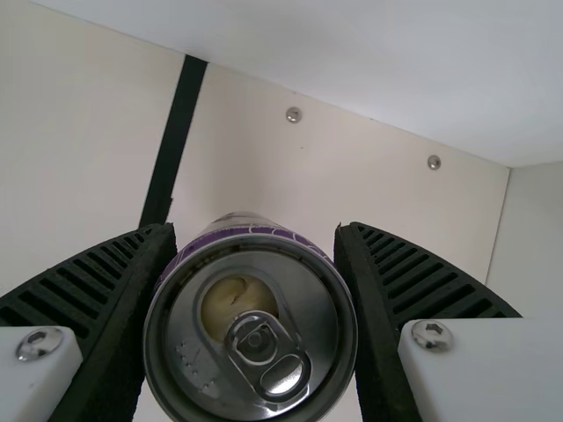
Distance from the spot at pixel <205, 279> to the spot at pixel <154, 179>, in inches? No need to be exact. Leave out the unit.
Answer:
8
